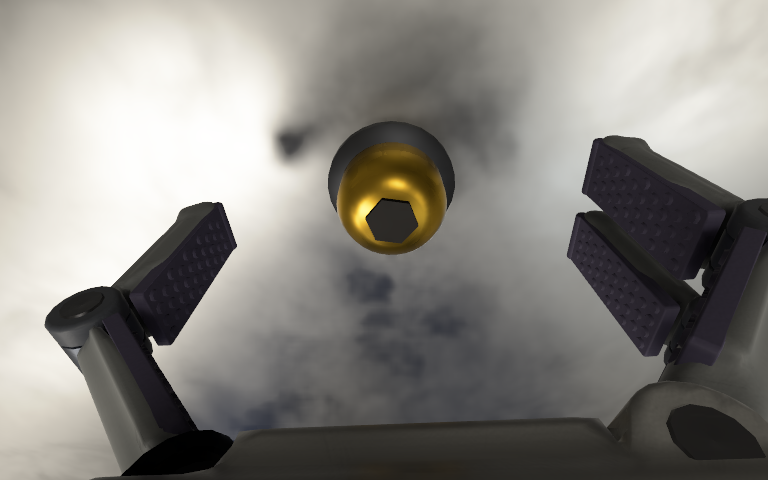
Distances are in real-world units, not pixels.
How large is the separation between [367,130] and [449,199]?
4.7 cm

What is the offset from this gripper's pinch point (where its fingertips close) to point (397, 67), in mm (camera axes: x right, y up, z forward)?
(-1, 56, 12)

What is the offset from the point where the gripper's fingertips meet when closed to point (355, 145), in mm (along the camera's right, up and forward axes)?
(-17, 29, 22)

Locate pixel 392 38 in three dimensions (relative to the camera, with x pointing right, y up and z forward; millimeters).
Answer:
(3, 74, 137)

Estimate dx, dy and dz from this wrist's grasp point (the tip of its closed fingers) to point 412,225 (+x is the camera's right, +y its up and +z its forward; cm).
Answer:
(0.5, -0.4, 1.0)

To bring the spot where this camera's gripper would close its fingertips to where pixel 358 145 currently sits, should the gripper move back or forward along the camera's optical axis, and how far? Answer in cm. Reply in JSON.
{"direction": "forward", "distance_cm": 2.2}

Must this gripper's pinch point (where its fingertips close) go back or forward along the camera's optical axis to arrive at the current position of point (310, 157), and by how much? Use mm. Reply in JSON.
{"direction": "forward", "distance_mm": 32}

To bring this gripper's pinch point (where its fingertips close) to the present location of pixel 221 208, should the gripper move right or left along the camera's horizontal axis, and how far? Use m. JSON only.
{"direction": "left", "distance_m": 0.061}

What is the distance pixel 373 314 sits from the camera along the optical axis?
21.2cm

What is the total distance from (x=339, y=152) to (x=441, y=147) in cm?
4.2

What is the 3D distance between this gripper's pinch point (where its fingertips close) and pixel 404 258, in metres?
0.064

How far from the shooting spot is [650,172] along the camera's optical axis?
0.302 feet

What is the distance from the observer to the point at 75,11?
5.23 inches

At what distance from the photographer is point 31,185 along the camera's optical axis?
0.558 feet

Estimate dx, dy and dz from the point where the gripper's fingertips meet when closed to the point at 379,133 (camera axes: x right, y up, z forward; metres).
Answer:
(-0.008, 0.033, 0.020)

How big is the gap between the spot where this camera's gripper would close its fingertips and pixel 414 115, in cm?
4.7

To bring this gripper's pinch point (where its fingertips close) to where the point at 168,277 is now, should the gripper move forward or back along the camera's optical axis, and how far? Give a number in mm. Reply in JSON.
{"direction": "back", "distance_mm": 32}

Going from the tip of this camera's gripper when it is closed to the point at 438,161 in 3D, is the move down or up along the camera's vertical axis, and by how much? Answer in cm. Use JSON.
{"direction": "up", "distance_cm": 2.3}

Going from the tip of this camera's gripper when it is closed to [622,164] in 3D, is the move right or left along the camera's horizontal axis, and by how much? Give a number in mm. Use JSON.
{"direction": "right", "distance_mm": 59}
